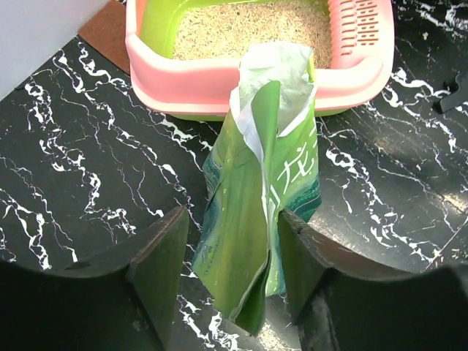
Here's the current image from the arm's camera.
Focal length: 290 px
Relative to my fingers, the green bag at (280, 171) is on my right.
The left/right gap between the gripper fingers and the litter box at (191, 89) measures 5.4 cm to the left.
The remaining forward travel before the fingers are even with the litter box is 23.3 cm.
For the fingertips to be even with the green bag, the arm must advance 7.3 cm.
